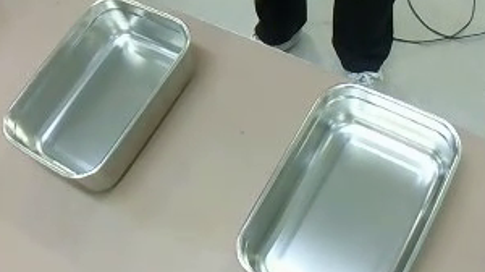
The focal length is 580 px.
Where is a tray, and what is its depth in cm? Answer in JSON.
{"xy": [340, 219], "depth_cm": 49.5}
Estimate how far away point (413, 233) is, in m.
0.46
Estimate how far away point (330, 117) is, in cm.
50.2
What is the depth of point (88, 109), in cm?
60.1
